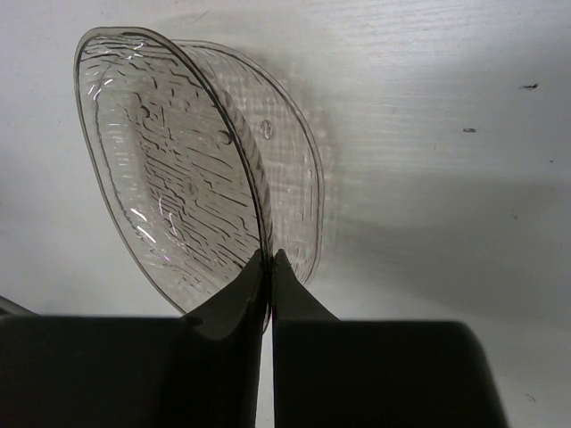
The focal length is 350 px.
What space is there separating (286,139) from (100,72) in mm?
101

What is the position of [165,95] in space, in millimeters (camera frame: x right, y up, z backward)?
(-57, 58, -164)

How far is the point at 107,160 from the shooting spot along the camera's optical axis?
197 mm

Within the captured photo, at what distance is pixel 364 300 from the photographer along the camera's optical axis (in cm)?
19.0

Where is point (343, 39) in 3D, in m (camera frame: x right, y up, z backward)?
(0.022, 0.069, -0.133)

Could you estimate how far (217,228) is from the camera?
0.18 meters

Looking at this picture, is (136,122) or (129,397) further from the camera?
(136,122)

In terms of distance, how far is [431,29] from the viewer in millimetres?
118

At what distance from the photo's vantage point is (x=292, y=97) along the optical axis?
15.4 cm

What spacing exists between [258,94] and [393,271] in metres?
0.11

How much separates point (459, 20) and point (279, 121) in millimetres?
80

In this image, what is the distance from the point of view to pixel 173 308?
30.3 cm

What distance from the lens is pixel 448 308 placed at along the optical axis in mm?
166

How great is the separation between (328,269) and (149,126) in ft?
0.39

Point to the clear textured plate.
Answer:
(178, 177)

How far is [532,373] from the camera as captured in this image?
0.16 m

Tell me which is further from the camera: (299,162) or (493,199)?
(299,162)

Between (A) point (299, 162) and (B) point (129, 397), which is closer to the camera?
(B) point (129, 397)
